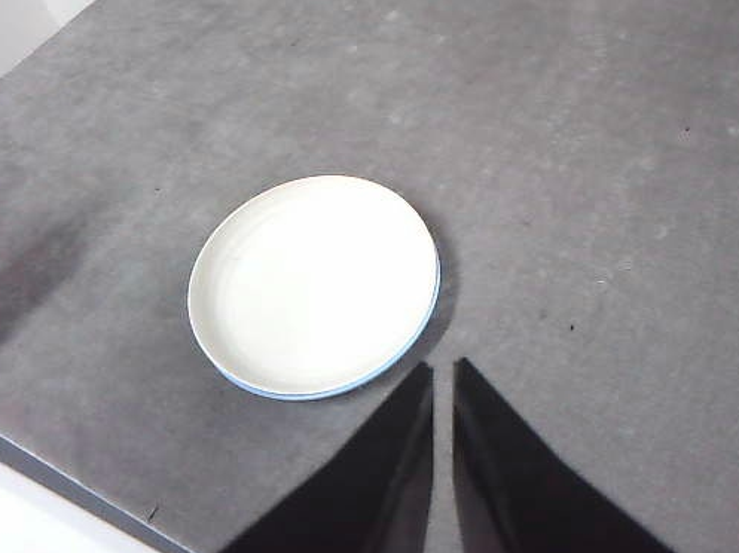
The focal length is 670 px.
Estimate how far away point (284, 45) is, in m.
0.785
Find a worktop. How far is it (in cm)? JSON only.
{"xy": [665, 164], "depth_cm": 59.7}
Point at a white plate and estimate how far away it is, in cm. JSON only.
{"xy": [312, 287], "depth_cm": 55.5}
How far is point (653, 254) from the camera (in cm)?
54.1
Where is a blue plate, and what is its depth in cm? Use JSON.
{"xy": [287, 394], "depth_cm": 48.9}
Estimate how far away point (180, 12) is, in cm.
85.6
